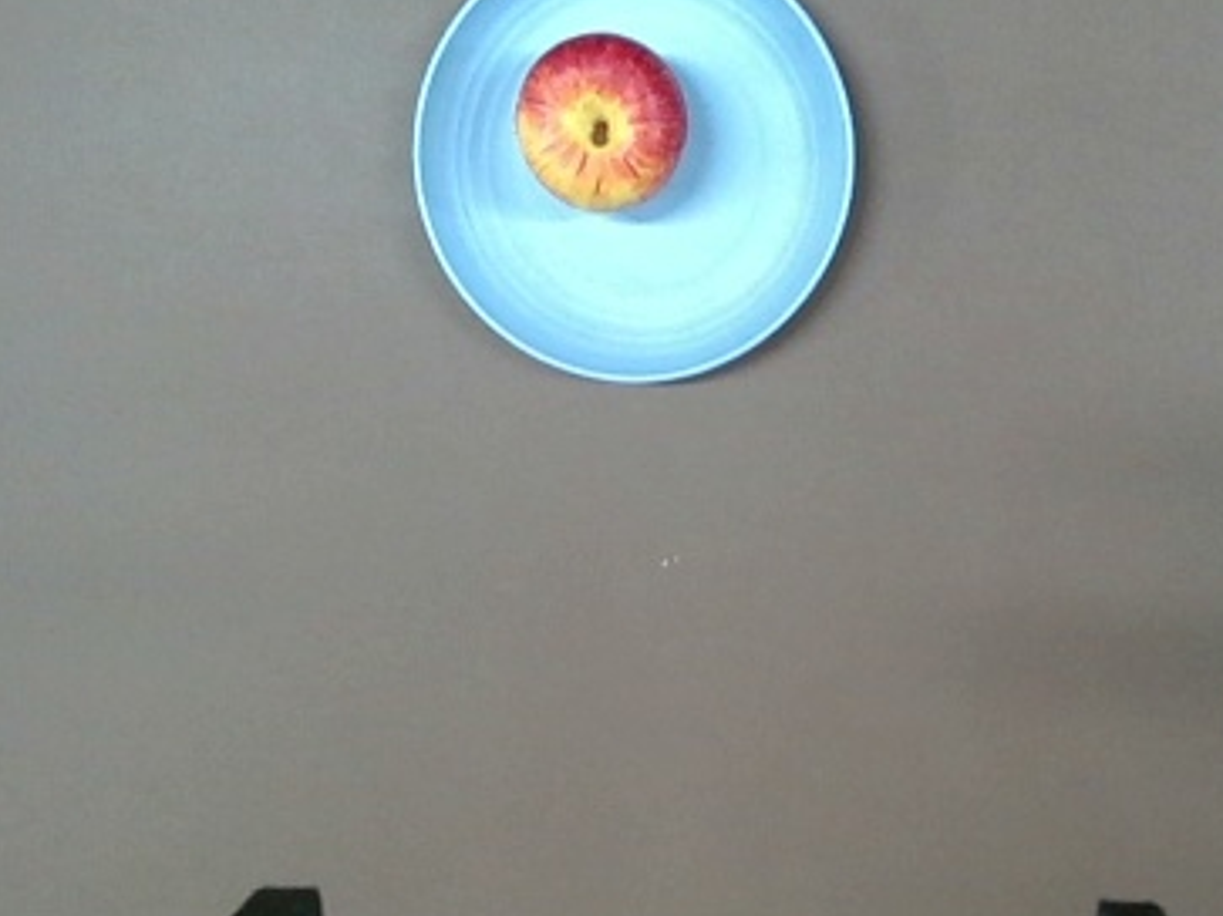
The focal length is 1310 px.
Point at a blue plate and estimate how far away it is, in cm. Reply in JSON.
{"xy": [658, 291], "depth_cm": 60.6}
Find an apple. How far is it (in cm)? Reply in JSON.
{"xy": [598, 122], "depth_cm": 54.3}
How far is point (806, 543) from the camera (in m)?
0.630
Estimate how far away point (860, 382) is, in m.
0.616
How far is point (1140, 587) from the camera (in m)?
0.623
